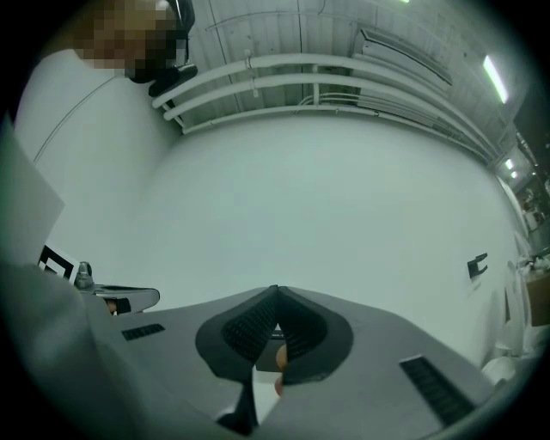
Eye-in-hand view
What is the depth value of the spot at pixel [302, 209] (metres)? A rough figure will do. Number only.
0.53
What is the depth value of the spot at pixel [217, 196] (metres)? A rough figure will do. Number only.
0.63
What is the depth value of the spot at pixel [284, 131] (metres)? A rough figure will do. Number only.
0.88
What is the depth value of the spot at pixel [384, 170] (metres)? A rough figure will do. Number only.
0.60
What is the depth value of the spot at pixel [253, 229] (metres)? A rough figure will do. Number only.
0.52
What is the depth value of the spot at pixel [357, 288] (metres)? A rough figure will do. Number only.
0.37
